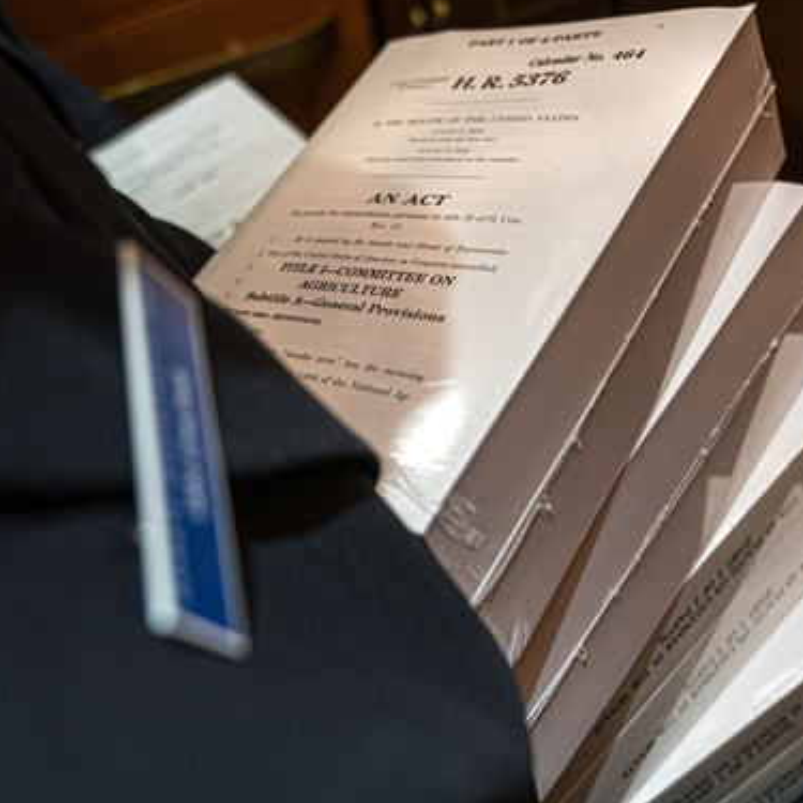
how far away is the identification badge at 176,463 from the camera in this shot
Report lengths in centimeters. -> 19.1 cm.
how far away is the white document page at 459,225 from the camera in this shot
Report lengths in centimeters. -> 31.9 cm.
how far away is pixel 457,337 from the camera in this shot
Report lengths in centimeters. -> 28.8 cm.
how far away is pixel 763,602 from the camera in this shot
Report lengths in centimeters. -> 41.6 cm.
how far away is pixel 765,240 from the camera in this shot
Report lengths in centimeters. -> 35.9 cm.
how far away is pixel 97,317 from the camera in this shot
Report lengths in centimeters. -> 20.0 cm.
